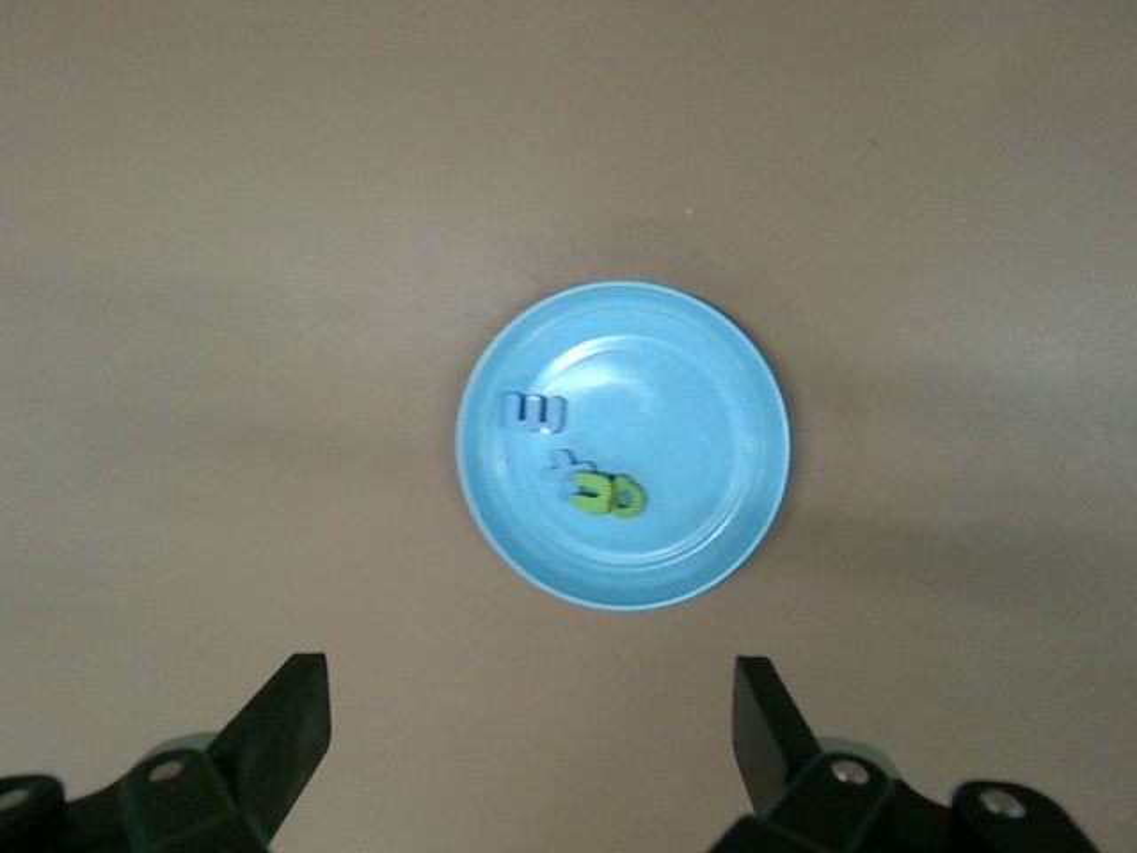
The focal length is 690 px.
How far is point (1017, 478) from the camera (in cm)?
40.2
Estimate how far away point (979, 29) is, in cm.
37.5
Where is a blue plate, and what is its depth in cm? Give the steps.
Position in the image: (622, 377)
Opposite edges: (457, 445), (789, 445)
Size in the image = 789 - 457 = 332 px
Actual size: about 20.0 cm
Distance from the camera = focal length * actual size / size in the image = 690 * 20.0 / 332 = 41.6 cm
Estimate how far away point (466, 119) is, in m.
0.427
